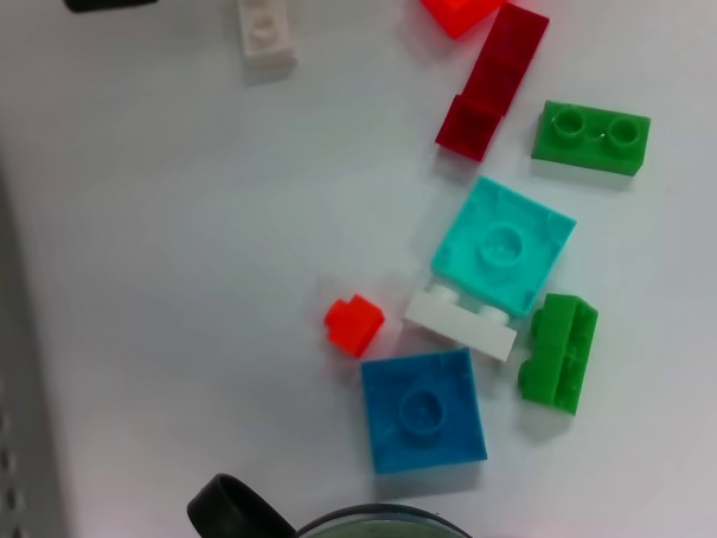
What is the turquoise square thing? It is a plastic toy building block.
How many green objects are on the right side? There are two green objects on the right side.
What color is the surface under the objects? The surface is white.
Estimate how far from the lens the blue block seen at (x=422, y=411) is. about 20.6 centimetres
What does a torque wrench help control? How tightly a bolt is turned
